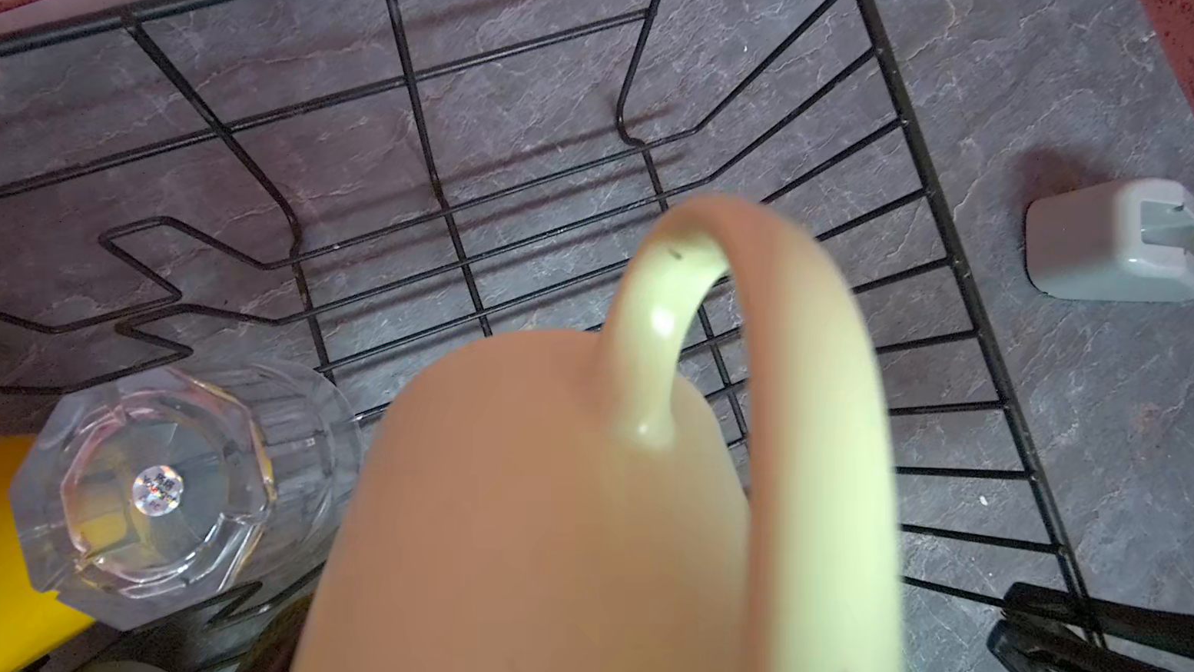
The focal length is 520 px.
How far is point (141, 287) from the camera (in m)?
0.255
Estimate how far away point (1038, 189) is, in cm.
33.4
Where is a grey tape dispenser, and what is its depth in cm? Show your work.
Pixel: (1130, 245)
Opposite edges: (1149, 178), (1149, 302)
Size in pixels = 302 − 178 = 124 px
True size ≈ 7.2 cm
Distance = focal length × true size ÷ size in pixels = 520 × 7.2 ÷ 124 = 30.2 cm
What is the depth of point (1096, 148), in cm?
34.3
